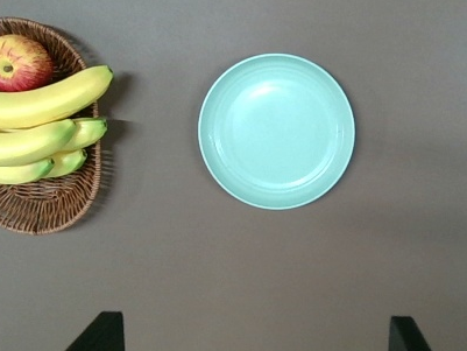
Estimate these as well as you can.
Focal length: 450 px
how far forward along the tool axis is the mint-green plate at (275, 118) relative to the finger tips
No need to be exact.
43 cm forward.

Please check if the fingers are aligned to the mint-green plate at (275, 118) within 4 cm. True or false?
false

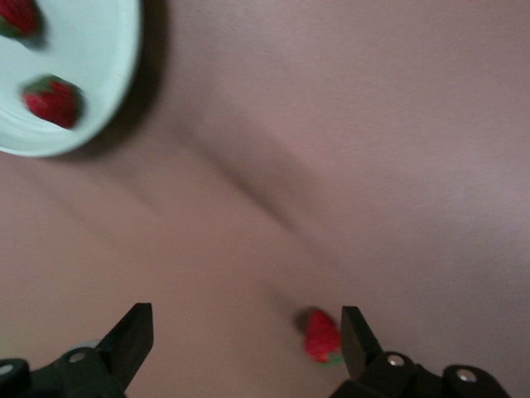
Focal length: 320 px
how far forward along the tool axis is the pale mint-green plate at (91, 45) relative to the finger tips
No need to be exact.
7 cm forward.

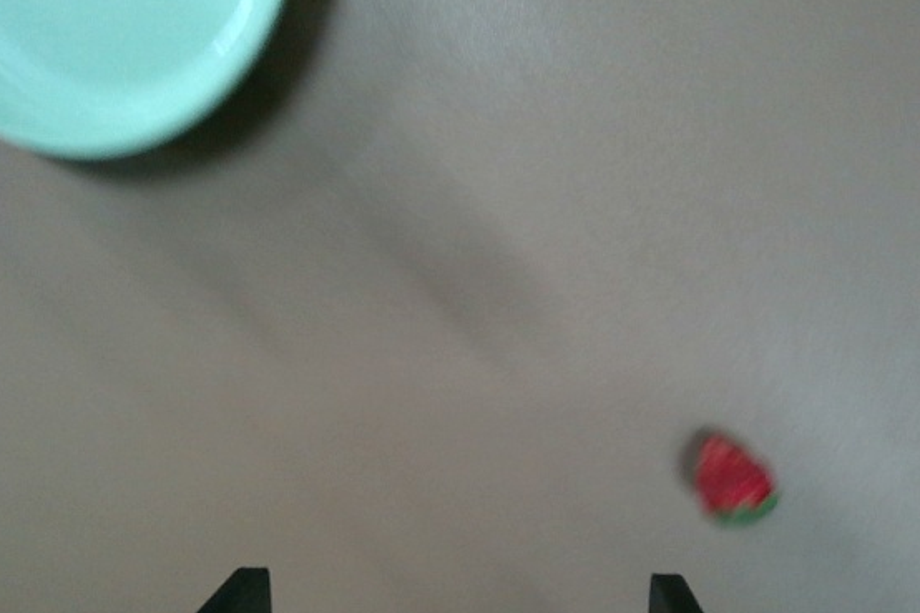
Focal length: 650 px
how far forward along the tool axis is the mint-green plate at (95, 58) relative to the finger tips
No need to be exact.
12 cm forward.

